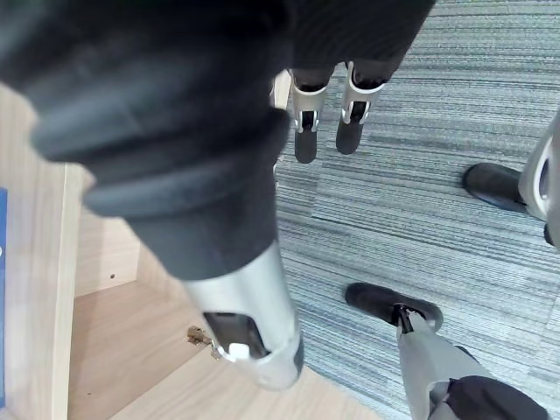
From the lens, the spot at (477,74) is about 18.8in away.
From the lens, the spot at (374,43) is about 2.9in away.
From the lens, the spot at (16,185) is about 11.5in away.
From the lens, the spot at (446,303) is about 20.5in away.
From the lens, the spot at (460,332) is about 20.3in away.
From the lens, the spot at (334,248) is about 23.9in away.
